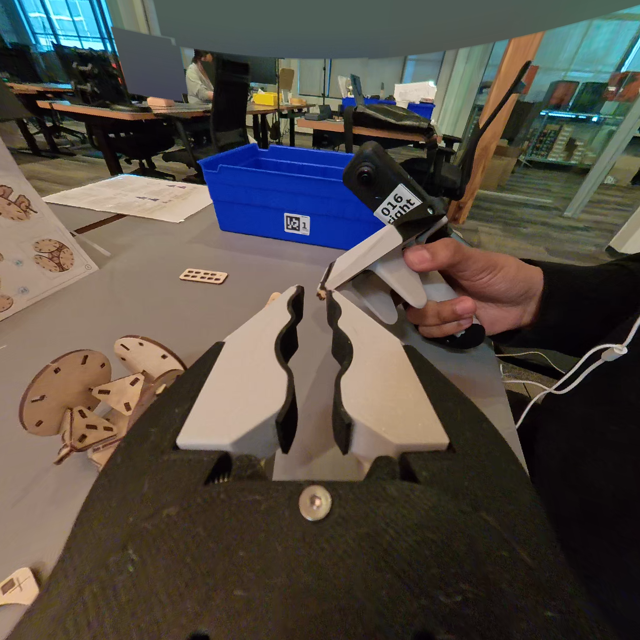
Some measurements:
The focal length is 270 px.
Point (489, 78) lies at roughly 413cm from the camera.
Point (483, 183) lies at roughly 368cm from the camera.
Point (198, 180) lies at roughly 232cm from the camera.
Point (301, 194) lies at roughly 38cm from the camera.
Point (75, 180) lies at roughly 273cm from the camera.
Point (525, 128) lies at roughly 382cm from the camera.
